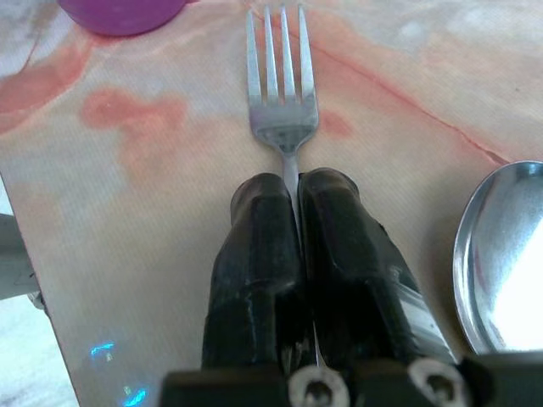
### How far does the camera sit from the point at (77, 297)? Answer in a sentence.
I'd estimate 0.095 meters.

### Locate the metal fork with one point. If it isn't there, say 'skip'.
(283, 115)

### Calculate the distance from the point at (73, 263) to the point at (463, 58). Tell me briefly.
Roughly 0.151 meters.

